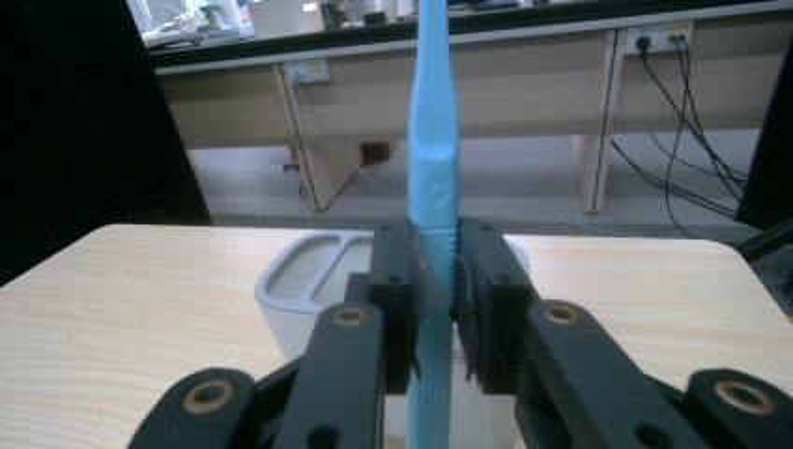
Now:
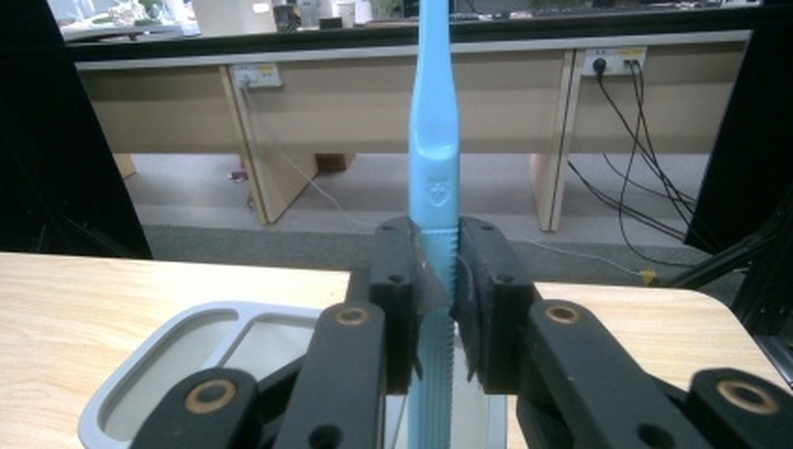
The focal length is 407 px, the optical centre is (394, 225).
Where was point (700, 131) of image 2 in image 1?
[751, 105]
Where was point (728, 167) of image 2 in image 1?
[781, 140]
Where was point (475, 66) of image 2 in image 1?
[516, 51]
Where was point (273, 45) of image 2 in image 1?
[321, 43]
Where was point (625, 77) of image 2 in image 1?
[671, 54]
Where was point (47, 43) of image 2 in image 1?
[133, 54]
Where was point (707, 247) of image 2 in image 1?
[761, 224]
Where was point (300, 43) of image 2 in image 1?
[345, 40]
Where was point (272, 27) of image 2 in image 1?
[319, 25]
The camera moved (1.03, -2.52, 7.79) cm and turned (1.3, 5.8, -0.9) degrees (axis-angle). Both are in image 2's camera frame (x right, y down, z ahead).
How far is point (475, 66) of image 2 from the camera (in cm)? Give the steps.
Match in image 1: (516, 51)
Lens distortion: small
Corrected for the turn = (516, 51) rotated by (-1.3, -5.8, 0.9) degrees = (474, 68)
Disparity in y = 68 − 66 = 2 px, too small to triangulate
Depth ≈ 123.4 cm
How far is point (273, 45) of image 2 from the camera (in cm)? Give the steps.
Match in image 1: (321, 43)
Lens distortion: small
Corrected for the turn = (321, 43) rotated by (-1.3, -5.8, 0.9) degrees = (281, 48)
Disparity in x = 281 − 273 = 8 px, too small to triangulate
Depth ≈ 101.3 cm
